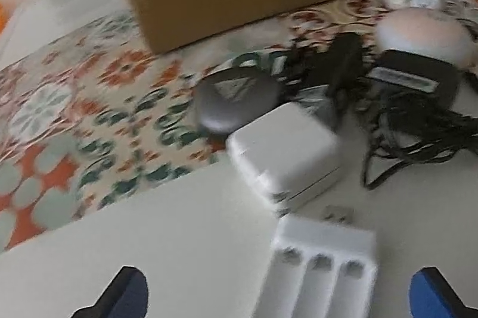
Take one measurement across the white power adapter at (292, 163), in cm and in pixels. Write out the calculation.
Actual size ≈ 4.7 cm
Edge pixels: (262, 116), (314, 196)
Size in pixels = sqrt((314 - 262)^2 + (196 - 116)^2) = 95 px
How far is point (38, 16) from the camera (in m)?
0.439
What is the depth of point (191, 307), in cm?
15.7
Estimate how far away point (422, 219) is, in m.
0.168
